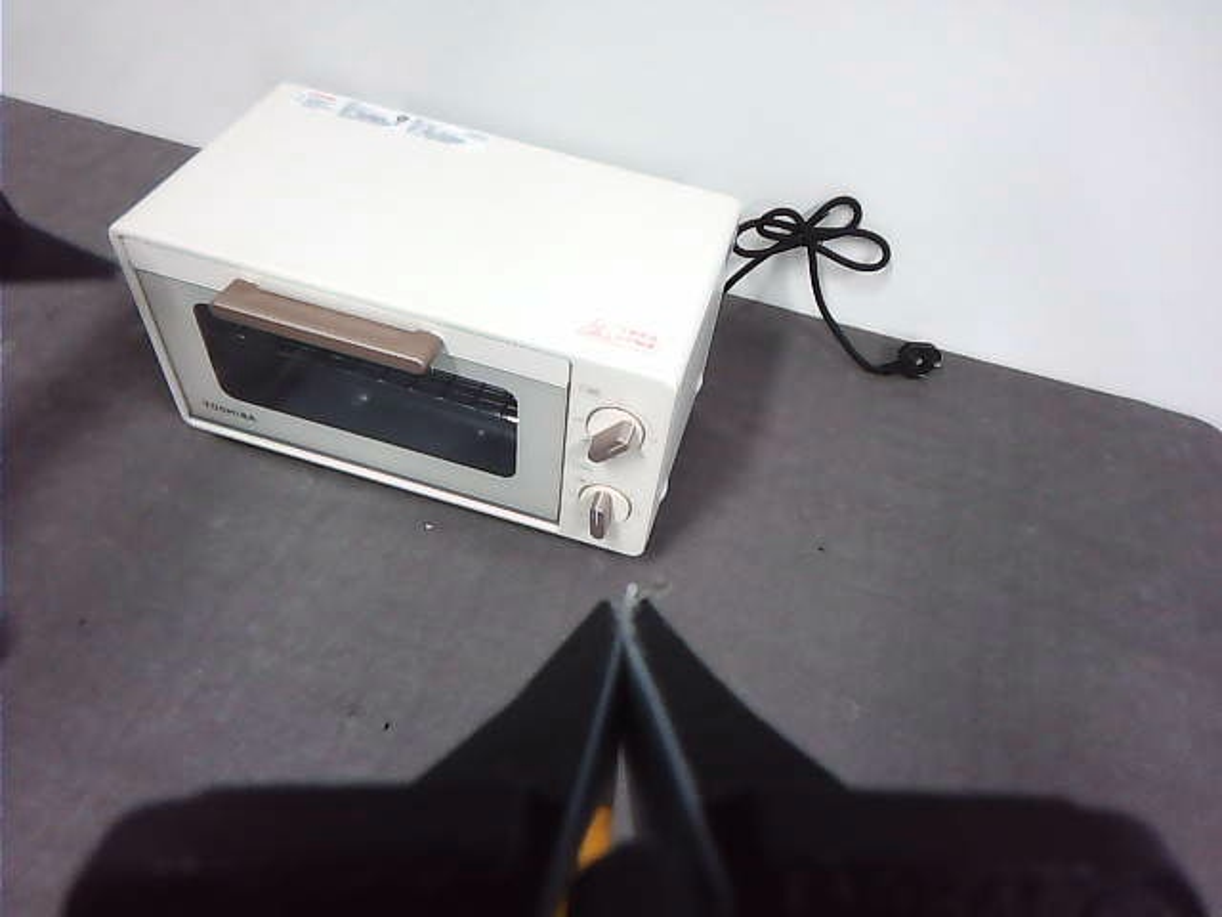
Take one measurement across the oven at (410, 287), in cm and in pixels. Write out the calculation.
True span ≈ 26.8 cm
Edge pixels: (361, 476), (452, 127)
Apparent span = √((452 − 361)² + (476 − 127)²) = 361 px
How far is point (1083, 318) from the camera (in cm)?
80.6
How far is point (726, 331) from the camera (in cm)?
84.8
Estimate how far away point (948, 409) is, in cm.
81.0
